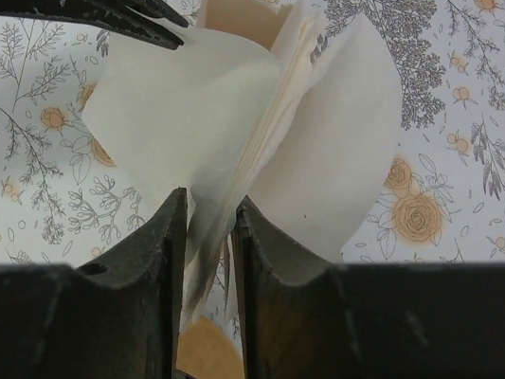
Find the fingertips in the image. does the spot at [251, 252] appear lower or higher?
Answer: lower
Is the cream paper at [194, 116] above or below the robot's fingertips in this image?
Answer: above
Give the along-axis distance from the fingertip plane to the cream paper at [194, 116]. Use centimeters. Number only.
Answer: 3.1
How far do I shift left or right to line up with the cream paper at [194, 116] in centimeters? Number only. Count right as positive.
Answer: -0.5
